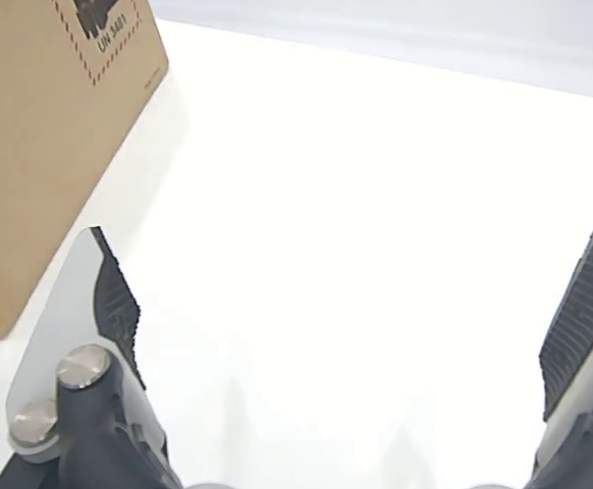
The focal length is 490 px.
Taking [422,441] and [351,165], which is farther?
[351,165]

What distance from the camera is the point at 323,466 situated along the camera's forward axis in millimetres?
306

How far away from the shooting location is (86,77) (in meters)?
0.39

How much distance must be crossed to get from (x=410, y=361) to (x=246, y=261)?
0.14 meters

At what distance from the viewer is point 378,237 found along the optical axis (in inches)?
15.08

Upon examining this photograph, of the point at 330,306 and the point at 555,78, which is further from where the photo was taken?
the point at 555,78

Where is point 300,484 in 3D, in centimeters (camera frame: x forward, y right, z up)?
(30.3, 0.1, -14.0)

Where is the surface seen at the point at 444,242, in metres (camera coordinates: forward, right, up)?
(0.374, 0.110, -0.006)

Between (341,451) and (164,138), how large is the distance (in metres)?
0.30

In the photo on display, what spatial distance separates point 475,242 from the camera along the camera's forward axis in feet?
1.22

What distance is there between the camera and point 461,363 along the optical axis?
0.33m

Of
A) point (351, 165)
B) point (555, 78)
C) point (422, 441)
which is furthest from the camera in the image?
point (555, 78)

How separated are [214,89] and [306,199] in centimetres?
16.3

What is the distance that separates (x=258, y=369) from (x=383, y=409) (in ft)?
0.28

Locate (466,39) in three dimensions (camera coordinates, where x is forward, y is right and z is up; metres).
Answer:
(1.467, 0.521, 0.625)

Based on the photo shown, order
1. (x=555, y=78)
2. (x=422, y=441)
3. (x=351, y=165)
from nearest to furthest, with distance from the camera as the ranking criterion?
(x=422, y=441) < (x=351, y=165) < (x=555, y=78)

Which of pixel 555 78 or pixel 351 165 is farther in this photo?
pixel 555 78

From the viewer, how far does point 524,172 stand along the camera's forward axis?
0.40 m

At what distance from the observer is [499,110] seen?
0.44 meters

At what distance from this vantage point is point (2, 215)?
1.128 ft

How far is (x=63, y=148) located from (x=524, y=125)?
1.258ft

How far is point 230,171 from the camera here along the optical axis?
16.89 inches

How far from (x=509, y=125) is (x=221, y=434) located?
34.0cm
